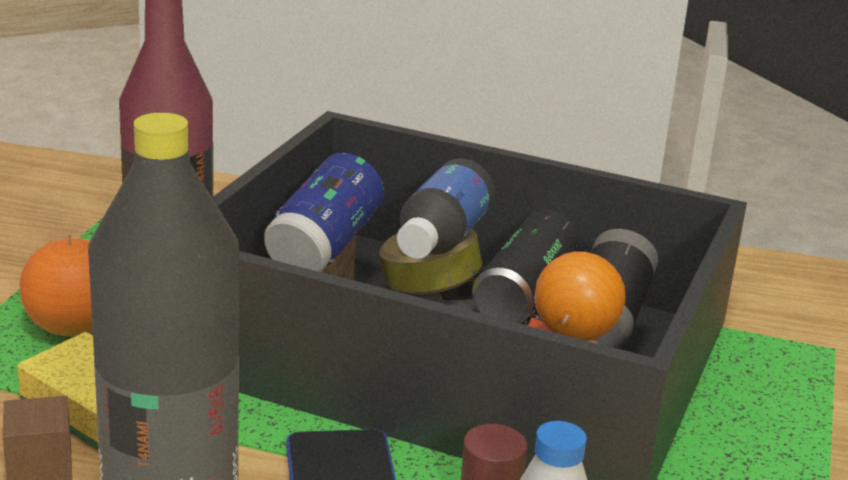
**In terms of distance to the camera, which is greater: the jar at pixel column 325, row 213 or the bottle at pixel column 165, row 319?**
the jar

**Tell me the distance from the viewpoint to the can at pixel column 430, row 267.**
114.7 centimetres

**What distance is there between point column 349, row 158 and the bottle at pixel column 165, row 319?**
41.7 centimetres

